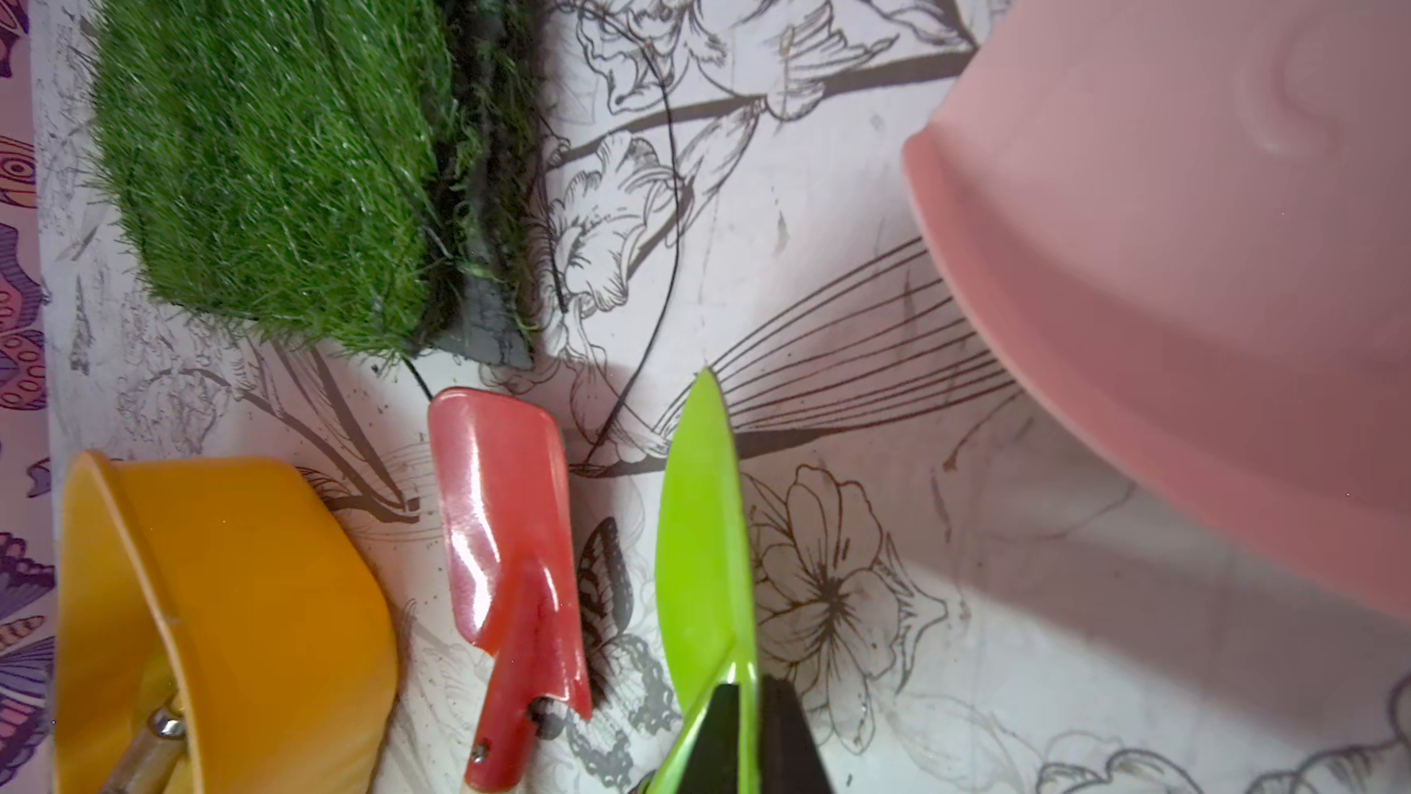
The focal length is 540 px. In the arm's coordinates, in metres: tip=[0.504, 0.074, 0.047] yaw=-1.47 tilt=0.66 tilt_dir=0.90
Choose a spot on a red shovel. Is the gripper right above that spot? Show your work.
Red shovel: pixel (495, 442)
Where the gripper would land: (823, 639)
Gap right in the picture ≈ -0.099 m
Gap up in the picture ≈ 0.039 m
Picture right, in the arm's axes = (cos(yaw), sin(yaw)) = (cos(-1.47), sin(-1.47)) = (0.101, -0.995)
Picture up, in the arm's axes = (-sin(yaw), cos(yaw)) = (0.995, 0.101)
Move = gap right × picture right + gap up × picture up = -0.099 × (0.101, -0.995) + 0.039 × (0.995, 0.101) = (0.029, 0.102) m
Goal = tip + move = (0.504, 0.074) + (0.029, 0.102) = (0.533, 0.176) m
Distance to move = √(0.029² + 0.102²) = 0.106 m
Lined up (within 0.02 m)? 0.106 ≥ 0.02, so no
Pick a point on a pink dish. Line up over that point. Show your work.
Pink dish: pixel (1216, 164)
Where the gripper would land: (823, 639)
Gap right in the picture ≈ 0.067 m
Gap up in the picture ≈ 0.088 m
Picture right, in the arm's axes = (cos(yaw), sin(yaw)) = (cos(-1.47), sin(-1.47)) = (0.101, -0.995)
Picture up, in the arm's axes = (-sin(yaw), cos(yaw)) = (0.995, 0.101)
Move = gap right × picture right + gap up × picture up = 0.067 × (0.101, -0.995) + 0.088 × (0.995, 0.101) = (0.094, -0.058) m
Goal = tip + move = (0.504, 0.074) + (0.094, -0.058) = (0.598, 0.016) m
Distance to move = √(0.094² + (-0.058)²) = 0.110 m
Lined up before the move (within 0.02 m)? 0.110 ≥ 0.02, so no
